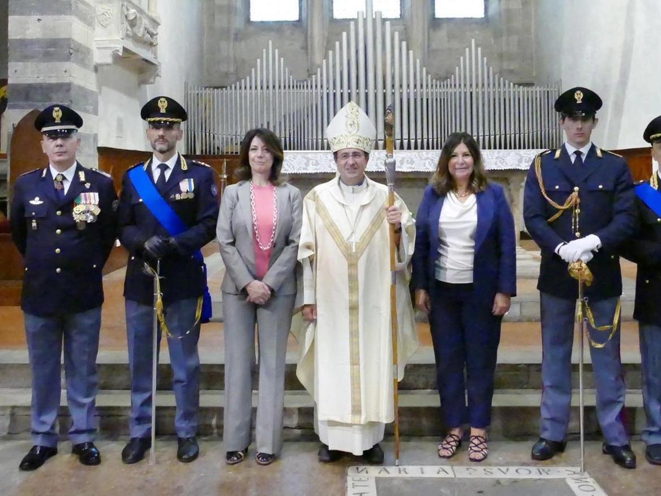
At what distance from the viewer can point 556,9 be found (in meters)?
10.3

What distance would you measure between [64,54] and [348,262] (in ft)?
14.5

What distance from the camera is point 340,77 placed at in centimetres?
951

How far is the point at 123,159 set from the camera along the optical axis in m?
7.13

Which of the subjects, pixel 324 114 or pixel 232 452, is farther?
pixel 324 114

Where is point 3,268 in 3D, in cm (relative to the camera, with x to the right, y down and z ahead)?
(-294, 18, 569)

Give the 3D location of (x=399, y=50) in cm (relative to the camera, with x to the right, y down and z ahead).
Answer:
(113, -324, 1073)

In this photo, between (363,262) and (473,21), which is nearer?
(363,262)

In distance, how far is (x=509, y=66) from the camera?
11516 millimetres

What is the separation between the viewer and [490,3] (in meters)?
11.6

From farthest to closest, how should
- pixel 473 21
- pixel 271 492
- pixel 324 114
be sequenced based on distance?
pixel 473 21, pixel 324 114, pixel 271 492

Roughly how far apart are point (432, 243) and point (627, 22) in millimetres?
6313

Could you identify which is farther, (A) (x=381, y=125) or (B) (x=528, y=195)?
(A) (x=381, y=125)

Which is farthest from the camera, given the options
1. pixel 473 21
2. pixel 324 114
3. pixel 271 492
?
pixel 473 21

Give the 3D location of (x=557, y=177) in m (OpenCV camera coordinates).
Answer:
(1.10, -0.34, 3.22)

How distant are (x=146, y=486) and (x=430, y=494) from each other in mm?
1281

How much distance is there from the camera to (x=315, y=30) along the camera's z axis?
1131cm

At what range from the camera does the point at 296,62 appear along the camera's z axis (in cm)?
1152

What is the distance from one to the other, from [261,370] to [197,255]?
0.67 metres

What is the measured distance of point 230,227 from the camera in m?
3.16

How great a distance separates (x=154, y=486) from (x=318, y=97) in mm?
7326

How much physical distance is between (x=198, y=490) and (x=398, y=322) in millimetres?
1228

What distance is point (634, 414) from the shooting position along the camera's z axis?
3.62 meters
